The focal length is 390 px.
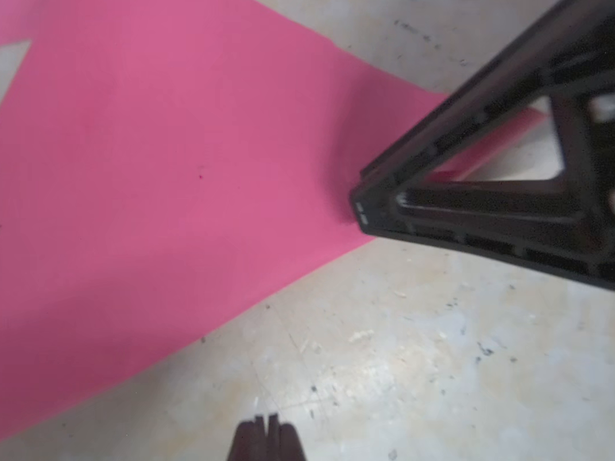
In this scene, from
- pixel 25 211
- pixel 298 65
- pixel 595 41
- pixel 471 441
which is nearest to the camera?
pixel 595 41

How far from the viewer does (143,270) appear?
0.385ft

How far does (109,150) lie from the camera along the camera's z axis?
114mm

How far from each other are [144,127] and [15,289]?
0.06 m

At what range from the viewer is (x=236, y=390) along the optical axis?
0.431 feet

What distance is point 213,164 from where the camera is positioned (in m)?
0.12

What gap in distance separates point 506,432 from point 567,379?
0.04 m

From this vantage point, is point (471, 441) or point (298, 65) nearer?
point (298, 65)

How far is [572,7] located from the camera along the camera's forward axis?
0.276 ft

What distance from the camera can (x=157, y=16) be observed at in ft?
0.40

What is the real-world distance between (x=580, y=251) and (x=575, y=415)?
0.11 meters

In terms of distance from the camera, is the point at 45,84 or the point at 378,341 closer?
the point at 45,84

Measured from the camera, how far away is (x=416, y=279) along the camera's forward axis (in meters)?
0.16

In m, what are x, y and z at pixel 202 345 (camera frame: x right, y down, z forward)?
(-0.036, 0.036, 0.127)

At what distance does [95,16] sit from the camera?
0.11 m

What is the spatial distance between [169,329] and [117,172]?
1.98 inches

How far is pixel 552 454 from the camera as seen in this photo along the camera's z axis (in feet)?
0.57

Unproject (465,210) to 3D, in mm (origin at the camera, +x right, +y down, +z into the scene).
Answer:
(44, -6, 119)

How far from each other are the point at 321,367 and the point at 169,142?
9.0cm

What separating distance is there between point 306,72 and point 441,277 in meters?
0.09

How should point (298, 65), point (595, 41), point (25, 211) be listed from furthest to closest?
point (298, 65), point (25, 211), point (595, 41)

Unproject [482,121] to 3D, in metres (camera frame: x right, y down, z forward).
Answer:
(0.041, -0.025, 0.099)
